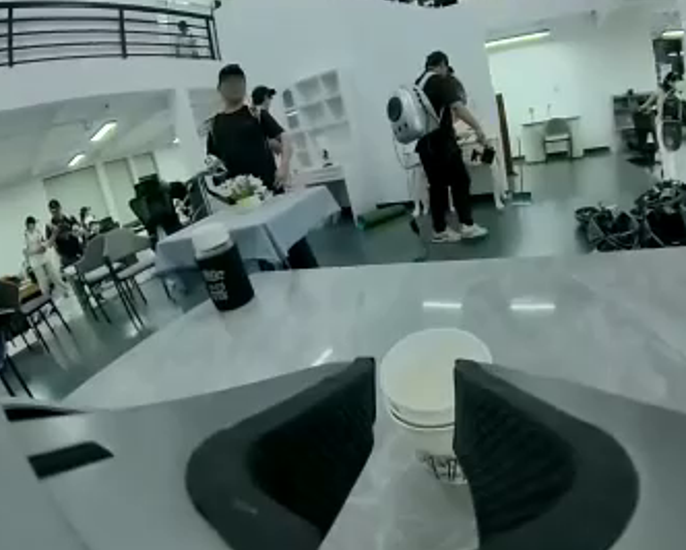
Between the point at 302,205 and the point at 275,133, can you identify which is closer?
the point at 302,205

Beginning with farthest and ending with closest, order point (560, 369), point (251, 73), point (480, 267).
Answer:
point (251, 73)
point (480, 267)
point (560, 369)

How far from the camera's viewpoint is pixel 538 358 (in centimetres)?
28.1

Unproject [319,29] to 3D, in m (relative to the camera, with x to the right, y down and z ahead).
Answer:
(-0.423, -2.882, 3.075)

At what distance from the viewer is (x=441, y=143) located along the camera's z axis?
2.092 meters

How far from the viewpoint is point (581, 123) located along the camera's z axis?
11.458 feet

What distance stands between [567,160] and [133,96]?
6.283m

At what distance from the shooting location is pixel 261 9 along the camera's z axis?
3290 mm

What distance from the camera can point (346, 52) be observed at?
10.073ft

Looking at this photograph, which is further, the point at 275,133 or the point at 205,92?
the point at 205,92

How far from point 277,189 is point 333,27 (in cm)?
250.5

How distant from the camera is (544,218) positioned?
2.301 m

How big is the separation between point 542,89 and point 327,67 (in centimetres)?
331.7

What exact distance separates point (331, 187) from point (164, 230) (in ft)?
6.487

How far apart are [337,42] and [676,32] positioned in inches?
195.55

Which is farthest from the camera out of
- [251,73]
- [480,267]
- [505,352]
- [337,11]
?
[251,73]

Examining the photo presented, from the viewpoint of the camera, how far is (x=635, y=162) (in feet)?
9.327

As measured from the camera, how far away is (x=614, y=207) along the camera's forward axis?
1.592m

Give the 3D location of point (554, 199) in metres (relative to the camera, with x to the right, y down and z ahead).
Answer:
(2.109, -0.702, 2.586)

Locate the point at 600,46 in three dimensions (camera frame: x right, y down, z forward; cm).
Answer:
(375.0, -333.9, 281.2)

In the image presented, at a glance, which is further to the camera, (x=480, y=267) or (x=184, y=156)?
(x=184, y=156)

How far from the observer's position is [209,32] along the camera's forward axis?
3.768m

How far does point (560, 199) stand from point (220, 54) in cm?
500.4
